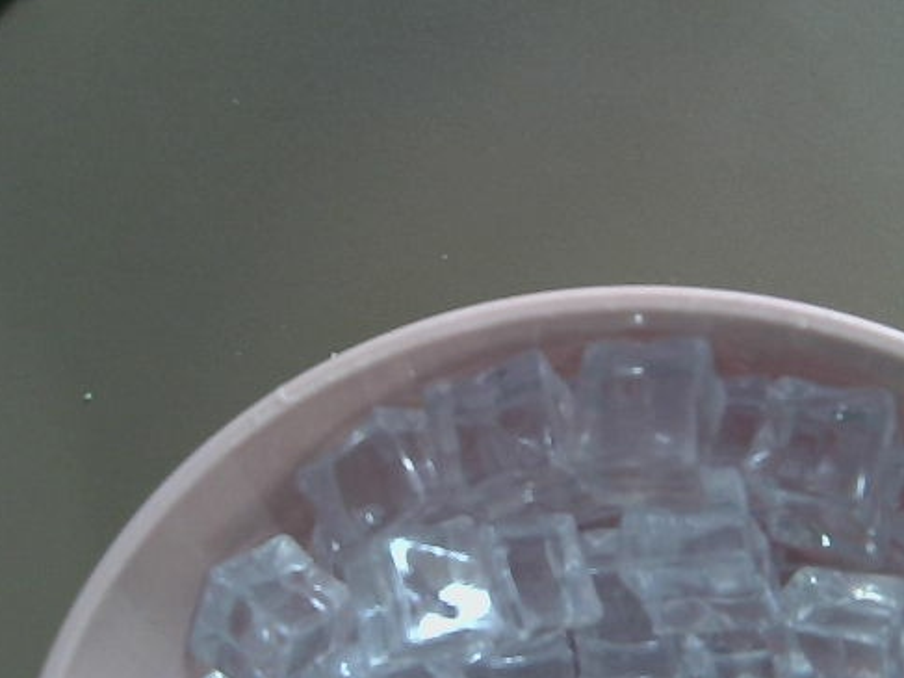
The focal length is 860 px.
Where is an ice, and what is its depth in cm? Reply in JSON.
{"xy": [271, 615], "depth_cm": 16.1}
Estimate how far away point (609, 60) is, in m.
0.219
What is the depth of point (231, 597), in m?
0.161
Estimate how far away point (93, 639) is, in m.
0.135
